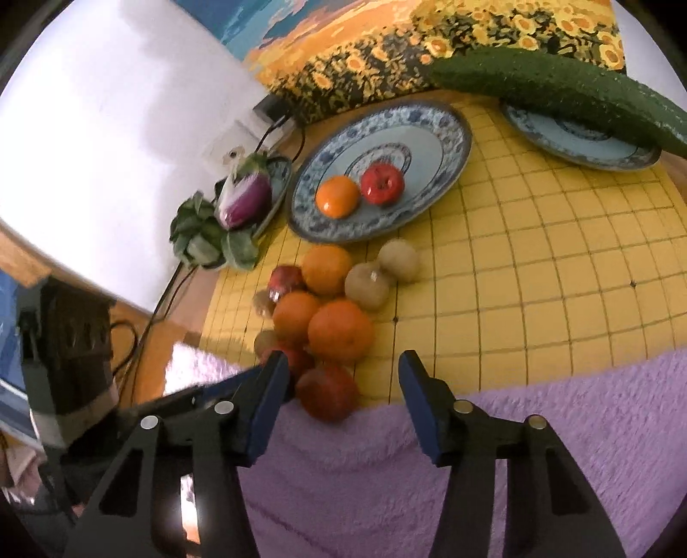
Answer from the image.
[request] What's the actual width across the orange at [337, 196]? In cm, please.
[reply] 3.3
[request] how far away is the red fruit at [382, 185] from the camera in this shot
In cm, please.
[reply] 16.5
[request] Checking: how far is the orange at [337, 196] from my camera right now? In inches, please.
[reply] 7.3
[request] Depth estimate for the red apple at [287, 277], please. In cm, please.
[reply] 17.9
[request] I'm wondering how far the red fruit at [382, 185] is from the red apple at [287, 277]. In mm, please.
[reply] 90
